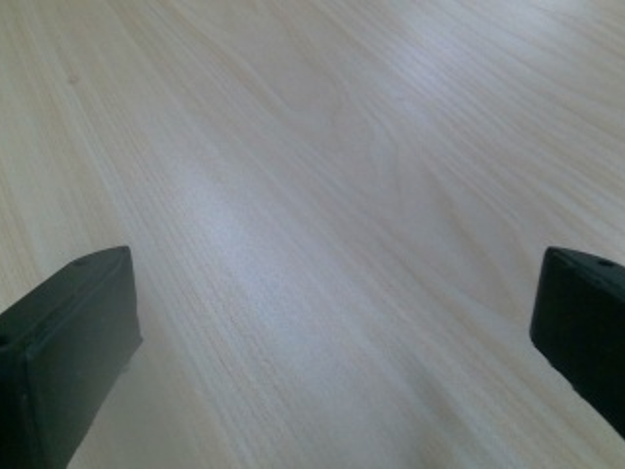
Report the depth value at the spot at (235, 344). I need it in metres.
About 0.139 metres from the camera.
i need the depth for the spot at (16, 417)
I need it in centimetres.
Its depth is about 5.9 centimetres.
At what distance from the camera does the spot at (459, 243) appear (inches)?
Looks like 6.4 inches.
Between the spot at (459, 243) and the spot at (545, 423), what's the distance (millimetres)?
That's roughly 65 millimetres.
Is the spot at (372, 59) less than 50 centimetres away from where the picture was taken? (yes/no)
Yes
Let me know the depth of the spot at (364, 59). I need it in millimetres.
Looks like 222 millimetres.
